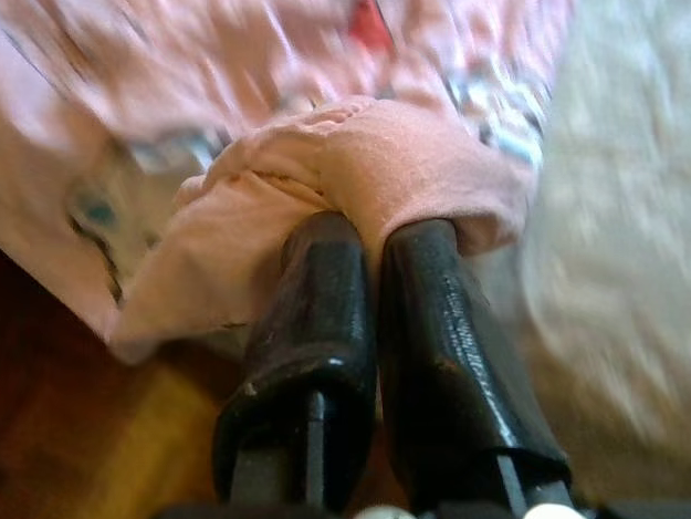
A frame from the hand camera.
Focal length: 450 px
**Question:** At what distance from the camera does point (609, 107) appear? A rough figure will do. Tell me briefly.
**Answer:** Close to 21 inches.

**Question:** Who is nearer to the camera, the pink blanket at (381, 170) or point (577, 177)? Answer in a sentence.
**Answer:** The pink blanket at (381, 170) sits closer.

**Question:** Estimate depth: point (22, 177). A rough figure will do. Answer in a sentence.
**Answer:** I'd estimate 15 inches.

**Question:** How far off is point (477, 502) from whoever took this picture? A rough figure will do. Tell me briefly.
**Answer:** 2 inches or so.

